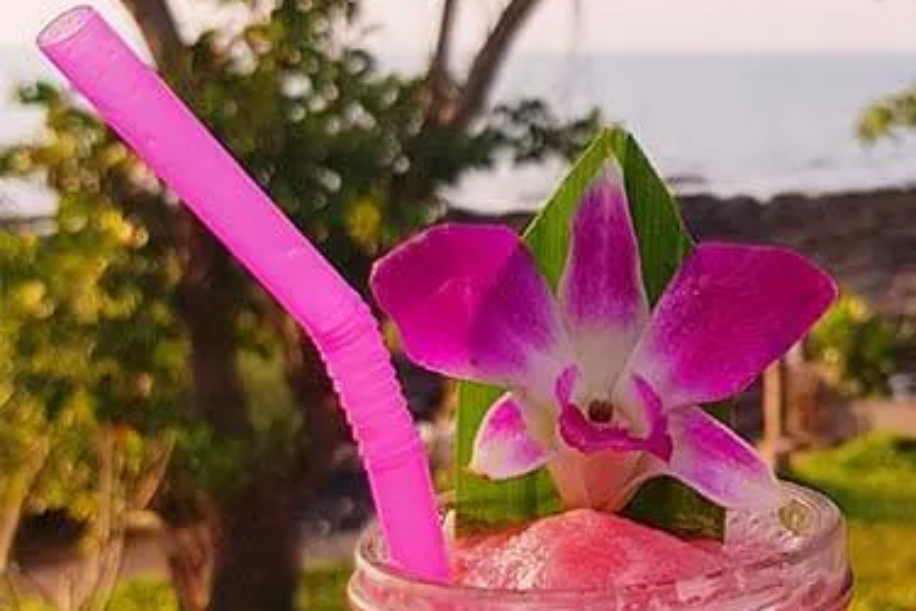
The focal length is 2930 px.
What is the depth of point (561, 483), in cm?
42.2
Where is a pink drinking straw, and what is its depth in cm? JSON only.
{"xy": [274, 271], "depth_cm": 40.1}
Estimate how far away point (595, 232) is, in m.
0.41
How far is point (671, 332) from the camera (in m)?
0.41
